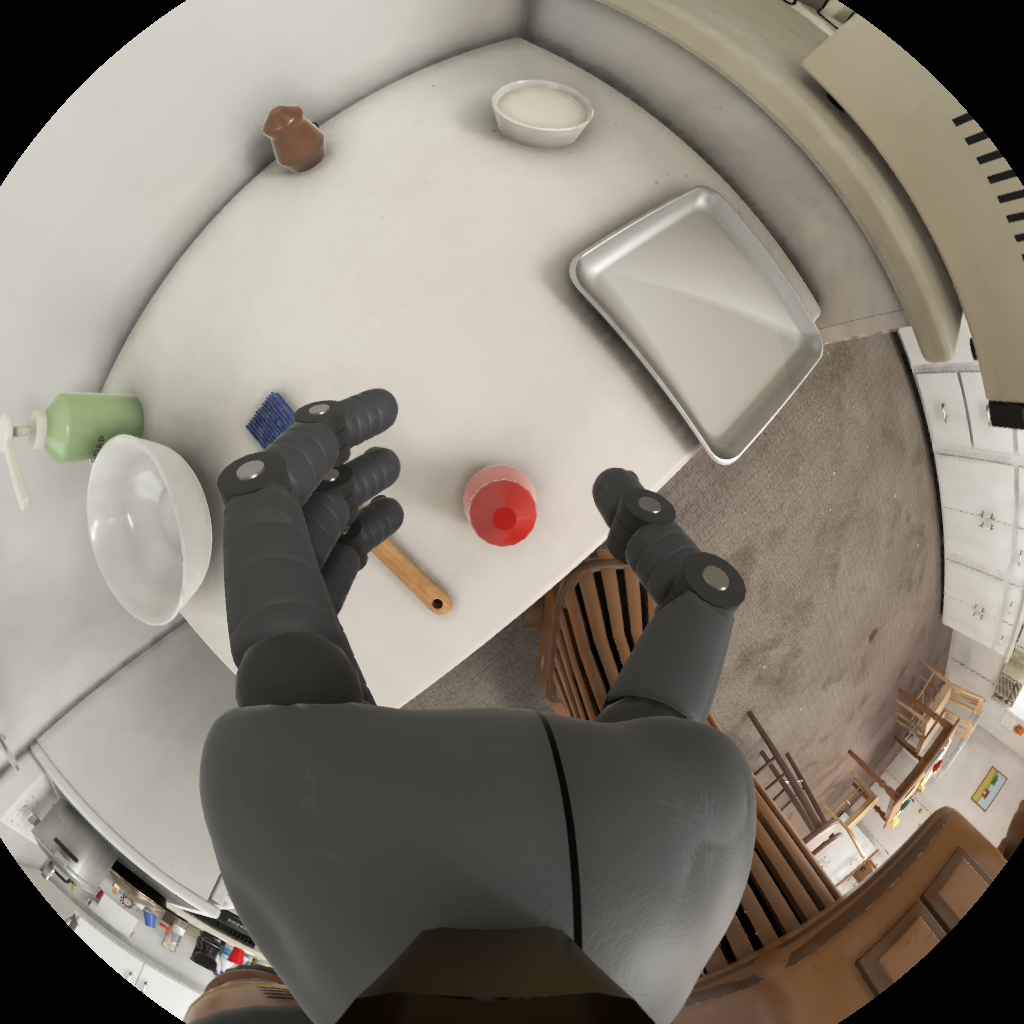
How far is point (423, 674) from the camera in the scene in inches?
10.87

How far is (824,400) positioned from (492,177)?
155.7 cm

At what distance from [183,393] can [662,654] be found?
0.374 metres

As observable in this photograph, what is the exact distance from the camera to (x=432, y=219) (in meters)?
0.209

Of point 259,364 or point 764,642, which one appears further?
point 764,642

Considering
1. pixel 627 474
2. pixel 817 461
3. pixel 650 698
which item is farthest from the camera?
pixel 817 461

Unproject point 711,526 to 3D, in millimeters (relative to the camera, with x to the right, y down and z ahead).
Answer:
(674, 49, 1110)

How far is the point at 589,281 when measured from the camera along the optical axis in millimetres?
222

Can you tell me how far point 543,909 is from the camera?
0.016 meters

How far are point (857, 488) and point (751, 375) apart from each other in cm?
165.7

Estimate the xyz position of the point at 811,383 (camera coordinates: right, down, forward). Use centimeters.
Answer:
(118.3, -50.7, 104.0)

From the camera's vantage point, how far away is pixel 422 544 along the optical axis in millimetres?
255

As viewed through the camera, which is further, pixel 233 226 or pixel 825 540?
pixel 825 540

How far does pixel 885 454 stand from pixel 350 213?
2.212 metres

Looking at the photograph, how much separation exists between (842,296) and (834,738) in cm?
304.4

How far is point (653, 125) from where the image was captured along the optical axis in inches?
7.58

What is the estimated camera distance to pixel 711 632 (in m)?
0.073

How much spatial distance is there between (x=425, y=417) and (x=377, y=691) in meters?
0.231

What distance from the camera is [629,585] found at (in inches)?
31.46

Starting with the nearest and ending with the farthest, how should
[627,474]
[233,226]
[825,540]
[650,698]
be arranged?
[650,698]
[627,474]
[233,226]
[825,540]

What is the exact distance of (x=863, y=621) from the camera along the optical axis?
131.5 centimetres

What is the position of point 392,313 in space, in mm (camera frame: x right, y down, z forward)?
(-84, -140, 222)

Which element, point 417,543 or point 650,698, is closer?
point 650,698
